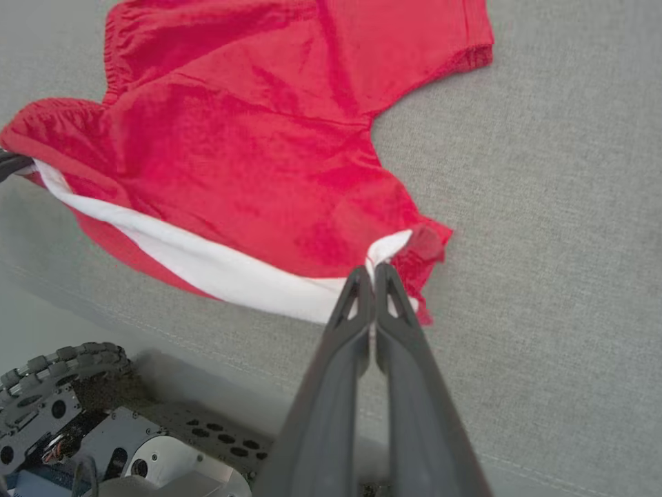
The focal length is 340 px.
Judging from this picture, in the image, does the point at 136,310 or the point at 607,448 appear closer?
the point at 607,448

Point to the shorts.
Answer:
(207, 262)

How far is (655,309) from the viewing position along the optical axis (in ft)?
0.595

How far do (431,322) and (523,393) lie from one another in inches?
2.62

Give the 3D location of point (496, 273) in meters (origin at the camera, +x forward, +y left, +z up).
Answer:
(0.202, -0.103, -0.015)

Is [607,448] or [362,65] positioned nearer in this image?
[607,448]

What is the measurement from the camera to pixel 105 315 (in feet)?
0.838

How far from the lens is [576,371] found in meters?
0.185

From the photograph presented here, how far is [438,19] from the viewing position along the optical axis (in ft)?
0.782

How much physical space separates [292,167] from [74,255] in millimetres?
184

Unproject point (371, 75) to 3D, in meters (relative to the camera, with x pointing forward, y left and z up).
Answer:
(0.238, -0.029, 0.123)

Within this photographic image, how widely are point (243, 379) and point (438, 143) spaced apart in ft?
0.668

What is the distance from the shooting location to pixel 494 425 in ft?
0.626

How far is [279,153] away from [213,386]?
0.535 ft

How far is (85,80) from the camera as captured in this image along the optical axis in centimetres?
29.5

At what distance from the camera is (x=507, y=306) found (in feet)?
0.650

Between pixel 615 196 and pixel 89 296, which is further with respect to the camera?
pixel 89 296

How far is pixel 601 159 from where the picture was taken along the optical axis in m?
0.203
